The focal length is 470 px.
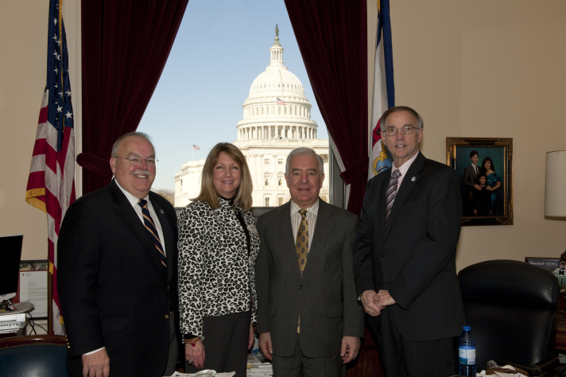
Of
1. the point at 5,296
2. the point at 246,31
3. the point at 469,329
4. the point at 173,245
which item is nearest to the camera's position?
the point at 469,329

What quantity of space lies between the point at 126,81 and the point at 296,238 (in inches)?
80.8

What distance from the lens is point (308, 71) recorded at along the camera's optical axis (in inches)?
161

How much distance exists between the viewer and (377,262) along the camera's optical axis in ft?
7.75

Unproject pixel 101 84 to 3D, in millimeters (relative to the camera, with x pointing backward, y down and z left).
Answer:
(-3652, -801, 1403)

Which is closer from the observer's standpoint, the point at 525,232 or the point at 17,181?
the point at 17,181

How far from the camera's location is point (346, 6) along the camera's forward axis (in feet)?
13.7

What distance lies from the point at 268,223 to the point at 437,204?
0.92 meters

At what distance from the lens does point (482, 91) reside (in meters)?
4.45

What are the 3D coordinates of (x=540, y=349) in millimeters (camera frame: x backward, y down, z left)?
(-2032, 708, -1134)

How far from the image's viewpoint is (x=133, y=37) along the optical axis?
12.2ft

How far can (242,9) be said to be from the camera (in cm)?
425

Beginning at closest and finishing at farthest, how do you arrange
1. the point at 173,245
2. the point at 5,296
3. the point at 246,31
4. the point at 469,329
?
the point at 469,329
the point at 173,245
the point at 5,296
the point at 246,31

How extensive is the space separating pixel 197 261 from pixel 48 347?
2.39 feet

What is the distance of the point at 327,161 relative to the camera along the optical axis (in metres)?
4.41

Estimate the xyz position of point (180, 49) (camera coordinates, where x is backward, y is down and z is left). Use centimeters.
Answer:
(-412, -121, 89)

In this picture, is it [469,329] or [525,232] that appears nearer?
[469,329]

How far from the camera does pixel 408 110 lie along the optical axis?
2369 millimetres

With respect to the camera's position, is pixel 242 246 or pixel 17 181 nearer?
pixel 242 246

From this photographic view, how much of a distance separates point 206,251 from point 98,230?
53 cm

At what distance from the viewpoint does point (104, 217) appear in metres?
2.05

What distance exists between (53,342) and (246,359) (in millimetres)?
904

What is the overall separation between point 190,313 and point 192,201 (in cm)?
57
